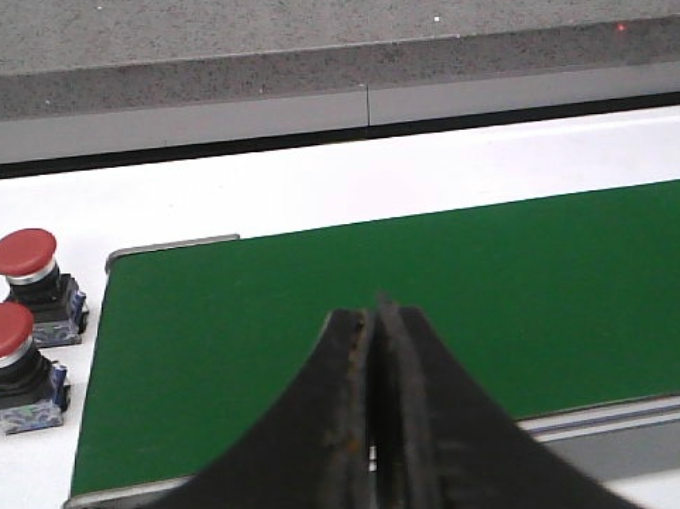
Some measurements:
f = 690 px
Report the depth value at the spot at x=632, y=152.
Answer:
57.1 cm
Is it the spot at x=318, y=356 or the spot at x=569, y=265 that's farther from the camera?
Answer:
The spot at x=569, y=265
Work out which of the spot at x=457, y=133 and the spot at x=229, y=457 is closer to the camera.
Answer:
The spot at x=229, y=457
